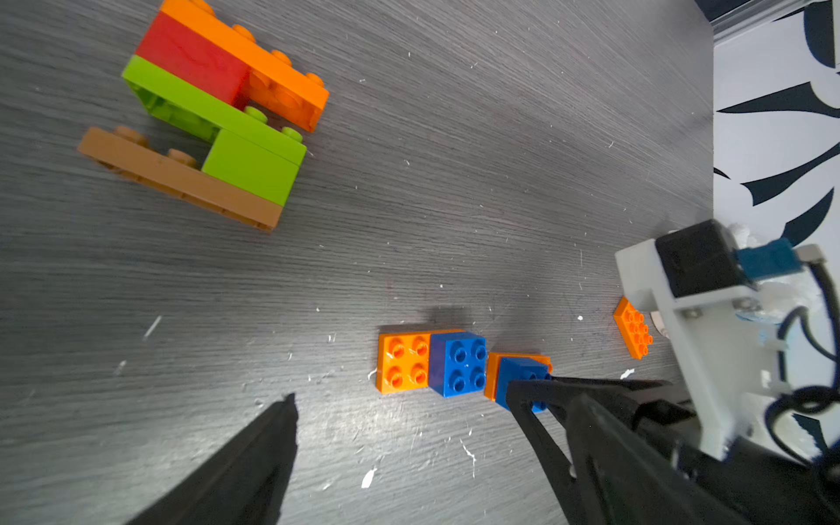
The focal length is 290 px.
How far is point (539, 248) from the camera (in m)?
0.27
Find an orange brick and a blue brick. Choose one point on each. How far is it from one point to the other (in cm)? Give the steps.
Orange brick: pixel (628, 318), depth ≈ 32.2 cm
Blue brick: pixel (459, 351), depth ≈ 17.6 cm
Gap across the image ≈ 20.3 cm
Depth gap = 32.2 - 17.6 = 14.6 cm
Straight-line distance = √(gap across the image² + depth gap²) = √(20.3² + 14.6²) = 25.0 cm
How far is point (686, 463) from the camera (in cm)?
11.2
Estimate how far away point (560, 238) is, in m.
0.28
